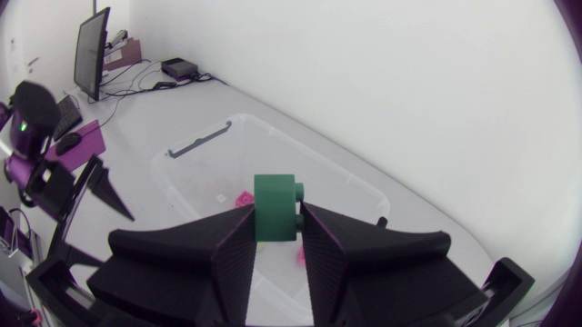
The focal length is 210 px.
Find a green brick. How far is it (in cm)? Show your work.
Position in the image: (275, 208)
Edge pixels: (278, 174), (278, 241)
Span in the image = 241 - 174 = 67 px
Actual span: about 3.3 cm
Distance = focal length * actual span / span in the image = 210 * 3.3 / 67 = 10.3 cm
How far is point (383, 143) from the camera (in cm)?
53.0
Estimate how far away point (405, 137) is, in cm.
47.8
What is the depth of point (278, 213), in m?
0.095
